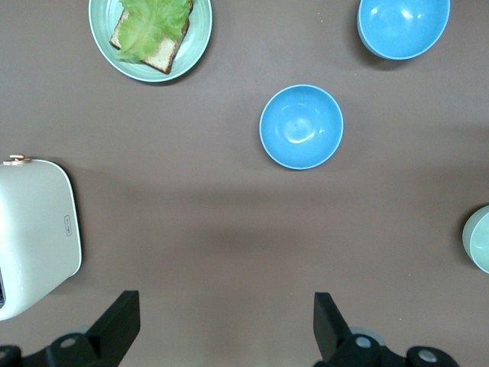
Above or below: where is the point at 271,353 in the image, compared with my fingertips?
below
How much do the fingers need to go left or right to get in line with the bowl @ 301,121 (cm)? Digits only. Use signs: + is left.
-10.3
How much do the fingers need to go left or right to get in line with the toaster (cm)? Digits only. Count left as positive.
+30.8
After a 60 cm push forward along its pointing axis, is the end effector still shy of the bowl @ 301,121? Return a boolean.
false
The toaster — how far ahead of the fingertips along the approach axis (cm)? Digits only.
28.4
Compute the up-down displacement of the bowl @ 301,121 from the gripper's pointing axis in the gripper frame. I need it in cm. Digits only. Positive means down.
-14.3
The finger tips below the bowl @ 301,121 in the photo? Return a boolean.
true
